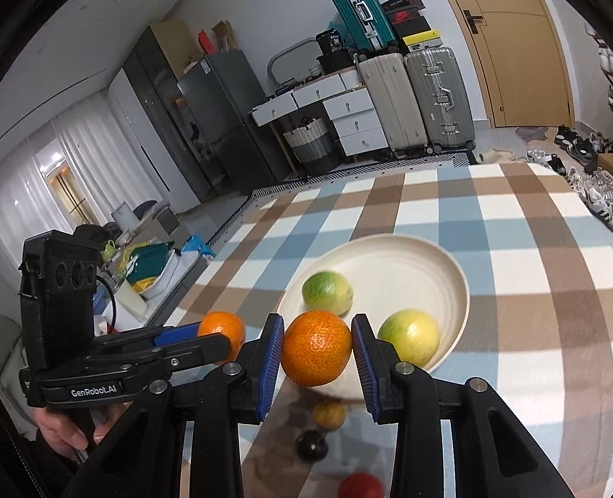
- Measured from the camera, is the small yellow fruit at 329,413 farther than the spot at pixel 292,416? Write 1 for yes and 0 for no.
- 0
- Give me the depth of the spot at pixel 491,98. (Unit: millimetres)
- The depth is 1475 mm.
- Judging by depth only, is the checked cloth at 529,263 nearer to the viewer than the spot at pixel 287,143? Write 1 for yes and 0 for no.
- 1
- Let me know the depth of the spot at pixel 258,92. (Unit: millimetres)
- Approximately 2179 mm.
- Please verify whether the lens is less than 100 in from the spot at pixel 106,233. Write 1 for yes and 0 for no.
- 1
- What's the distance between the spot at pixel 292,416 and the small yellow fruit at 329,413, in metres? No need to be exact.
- It's about 0.05 m.
